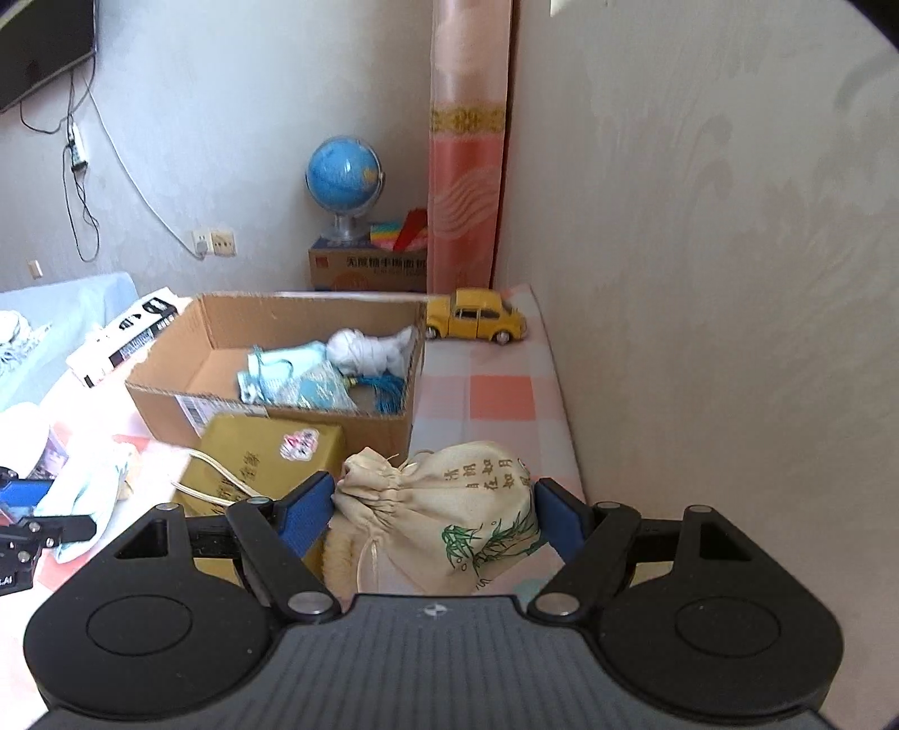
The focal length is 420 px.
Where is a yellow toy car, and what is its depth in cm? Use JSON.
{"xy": [472, 313], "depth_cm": 41.1}
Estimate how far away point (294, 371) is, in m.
0.324
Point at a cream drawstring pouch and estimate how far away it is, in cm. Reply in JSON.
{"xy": [441, 523], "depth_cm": 12.7}
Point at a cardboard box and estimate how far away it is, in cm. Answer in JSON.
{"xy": [185, 381], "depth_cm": 34.6}
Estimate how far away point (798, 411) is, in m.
0.100
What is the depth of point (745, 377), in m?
0.131
